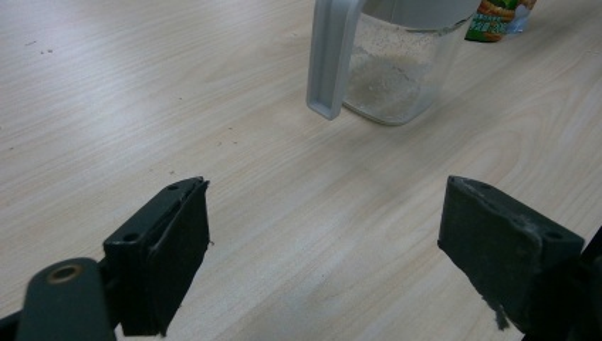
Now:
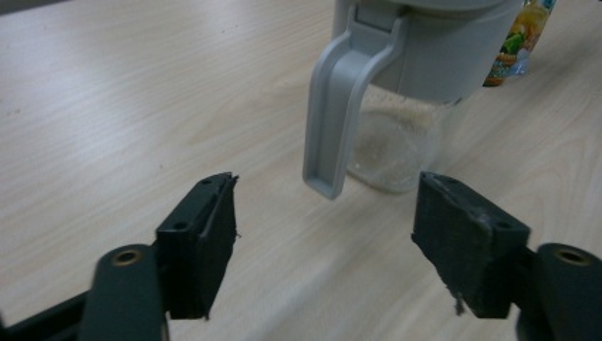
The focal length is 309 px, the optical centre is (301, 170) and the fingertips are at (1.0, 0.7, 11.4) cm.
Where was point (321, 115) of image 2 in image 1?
[324, 36]
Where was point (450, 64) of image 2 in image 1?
out of view
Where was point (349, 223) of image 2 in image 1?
[346, 147]
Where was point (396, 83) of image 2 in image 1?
[389, 12]
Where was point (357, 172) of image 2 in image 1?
[355, 107]
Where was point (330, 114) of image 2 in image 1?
[332, 35]
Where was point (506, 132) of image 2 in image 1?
[496, 81]
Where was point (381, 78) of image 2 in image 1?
[376, 10]
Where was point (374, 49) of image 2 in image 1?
out of view
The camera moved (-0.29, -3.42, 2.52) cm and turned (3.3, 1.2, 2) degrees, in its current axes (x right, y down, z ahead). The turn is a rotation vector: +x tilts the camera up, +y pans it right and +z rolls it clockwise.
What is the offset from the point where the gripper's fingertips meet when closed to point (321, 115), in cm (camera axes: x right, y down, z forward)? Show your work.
In image 1: (324, 36)
Lens distortion: small
Corrected for the turn = (324, 36) rotated by (-3.3, -1.2, -2) degrees = (313, 56)
Shift in y = 56 − 115 = -59 px
Pixels from centre = 56 − 170 = -114 px
Depth = (focal length × move down − pixels from centre × move ahead) ÷ shift = (309 × (-3.42) − (-114) × 2.52) ÷ (-59) = (-1056.78 − (-287.28)) ÷ (-59) = -769.5 ÷ (-59) = 13.0 cm
Right of the camera = (x − centre x) × depth ÷ focal length = (321 − 301) × 13.0 ÷ 309 = 0.8 cm
Down from the camera = (y − centre y) × depth ÷ focal length = (115 − 170) × 13.0 ÷ 309 = -2.3 cm
From the fingertips = (right, down, depth) − fingertips = (0.8, -2.3, 13.0) − (1.0, 0.7, 11.4) = (-0.2, -3.0, 1.6) cm
Would the fingertips close on that exact spot? no
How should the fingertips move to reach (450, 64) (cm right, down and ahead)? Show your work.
In image 1: out of view, so can't triangulate
Depth ≈ 12.0 cm
Right of the camera = (x − centre x) × depth ÷ focal length = (450 − 301) × 12.0 ÷ 309 = 5.8 cm
Down from the camera = (y − centre y) × depth ÷ focal length = (64 − 170) × 12.0 ÷ 309 = -4.1 cm
From the fingertips = (right, down, depth) − fingertips = (5.8, -4.1, 12.0) − (1.0, 0.7, 11.4) = (4.8, -4.8, 0.6) cm
Would the fingertips close on that exact spot? no
